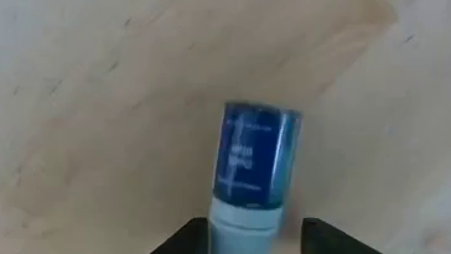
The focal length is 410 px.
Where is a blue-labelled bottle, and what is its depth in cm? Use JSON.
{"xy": [255, 167], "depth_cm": 9.2}
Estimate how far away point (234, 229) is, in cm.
9.6
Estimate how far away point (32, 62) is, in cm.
10.1
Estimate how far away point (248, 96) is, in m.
0.105
